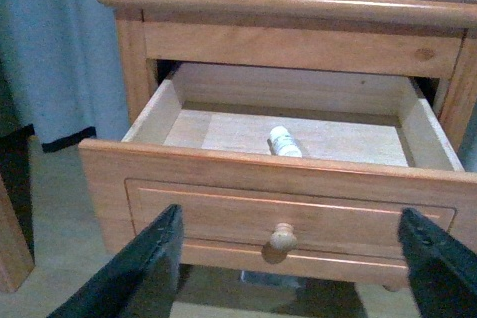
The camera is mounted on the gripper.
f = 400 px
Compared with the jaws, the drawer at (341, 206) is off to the right.
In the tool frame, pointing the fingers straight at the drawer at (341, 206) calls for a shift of 7 cm right and 16 cm down.
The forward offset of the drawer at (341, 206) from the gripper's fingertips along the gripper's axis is 20 cm.
